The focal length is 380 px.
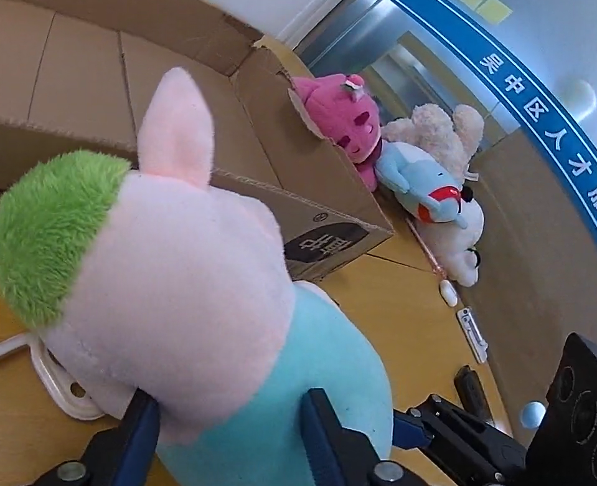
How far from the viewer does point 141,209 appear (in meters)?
0.098

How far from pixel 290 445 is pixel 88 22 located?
44.9 centimetres

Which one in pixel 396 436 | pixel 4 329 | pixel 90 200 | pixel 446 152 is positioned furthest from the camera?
pixel 446 152

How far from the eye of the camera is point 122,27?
35.8 centimetres

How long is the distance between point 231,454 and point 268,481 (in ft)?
0.056

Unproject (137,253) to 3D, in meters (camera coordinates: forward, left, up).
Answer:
(0.094, 0.042, -0.002)

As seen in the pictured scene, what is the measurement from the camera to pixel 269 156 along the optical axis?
41.6cm

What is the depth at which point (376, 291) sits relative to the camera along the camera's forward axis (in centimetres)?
43.5

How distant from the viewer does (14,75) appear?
8.30 inches

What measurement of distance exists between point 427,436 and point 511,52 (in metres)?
0.879

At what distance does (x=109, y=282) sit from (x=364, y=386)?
0.313 feet

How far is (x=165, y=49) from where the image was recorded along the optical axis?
40.6 cm

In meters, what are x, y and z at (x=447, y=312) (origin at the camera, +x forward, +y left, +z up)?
(0.615, -0.259, -0.110)

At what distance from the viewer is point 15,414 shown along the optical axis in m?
0.113

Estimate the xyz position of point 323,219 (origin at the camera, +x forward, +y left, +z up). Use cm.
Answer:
(23.8, -1.6, 1.5)

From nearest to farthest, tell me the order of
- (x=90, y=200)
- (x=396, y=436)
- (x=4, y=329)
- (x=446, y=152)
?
(x=90, y=200) → (x=4, y=329) → (x=396, y=436) → (x=446, y=152)

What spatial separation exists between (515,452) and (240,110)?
44.2cm

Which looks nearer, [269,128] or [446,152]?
[269,128]

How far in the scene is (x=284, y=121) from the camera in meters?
0.414

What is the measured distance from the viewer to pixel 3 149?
0.100 meters

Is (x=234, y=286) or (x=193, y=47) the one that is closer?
(x=234, y=286)

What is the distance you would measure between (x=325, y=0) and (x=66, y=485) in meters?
1.170

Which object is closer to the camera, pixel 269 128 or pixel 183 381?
pixel 183 381
